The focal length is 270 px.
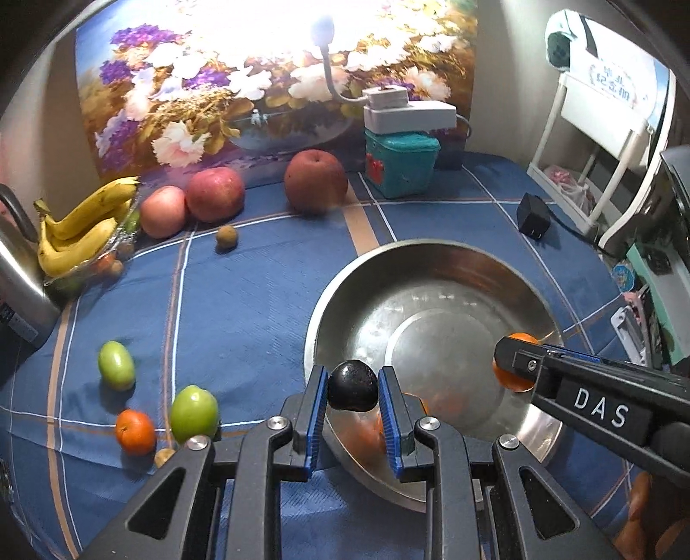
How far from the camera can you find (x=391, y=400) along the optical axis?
9.6 cm

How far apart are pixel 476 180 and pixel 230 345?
428mm

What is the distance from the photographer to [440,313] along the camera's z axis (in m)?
0.234

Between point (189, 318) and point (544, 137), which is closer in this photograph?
point (189, 318)

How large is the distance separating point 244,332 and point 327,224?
0.150 meters

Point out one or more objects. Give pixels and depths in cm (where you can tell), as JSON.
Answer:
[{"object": "steel bowl", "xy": [431, 276], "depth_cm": 24.6}, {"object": "small brown fruit", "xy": [227, 237], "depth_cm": 25.5}, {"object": "teal box", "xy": [401, 162], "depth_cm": 27.7}, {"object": "steel kettle", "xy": [17, 276]}, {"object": "dark plum", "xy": [352, 386], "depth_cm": 12.0}, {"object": "orange", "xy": [415, 403], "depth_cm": 9.4}]

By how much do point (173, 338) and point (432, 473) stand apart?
0.240m

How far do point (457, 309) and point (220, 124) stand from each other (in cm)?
35.8

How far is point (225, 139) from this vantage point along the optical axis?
0.271m

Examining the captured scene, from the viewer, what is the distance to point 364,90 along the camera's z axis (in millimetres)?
239

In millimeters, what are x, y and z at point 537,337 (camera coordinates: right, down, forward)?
(181, 34, 207)

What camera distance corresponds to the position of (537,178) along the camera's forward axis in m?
0.446

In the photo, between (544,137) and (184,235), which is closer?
(184,235)

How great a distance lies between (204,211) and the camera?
0.269m

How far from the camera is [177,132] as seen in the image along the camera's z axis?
0.239 meters

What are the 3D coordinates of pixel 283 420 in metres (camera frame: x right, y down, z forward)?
(-0.022, 0.039, 0.080)

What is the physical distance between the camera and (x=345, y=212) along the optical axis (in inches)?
11.81

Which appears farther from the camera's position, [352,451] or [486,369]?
[486,369]
